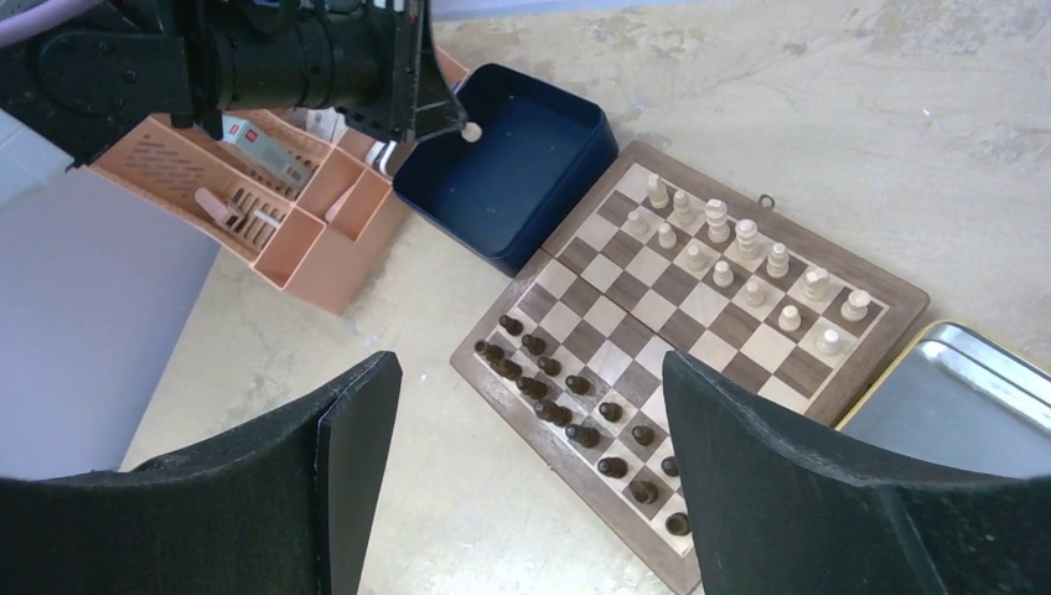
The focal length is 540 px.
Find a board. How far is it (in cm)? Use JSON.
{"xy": [607, 296], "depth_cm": 48.8}
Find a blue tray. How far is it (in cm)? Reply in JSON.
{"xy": [493, 189], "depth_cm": 60.8}
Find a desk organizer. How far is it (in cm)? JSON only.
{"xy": [311, 254], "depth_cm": 56.4}
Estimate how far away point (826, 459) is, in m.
0.075
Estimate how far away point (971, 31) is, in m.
0.469
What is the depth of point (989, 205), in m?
0.419
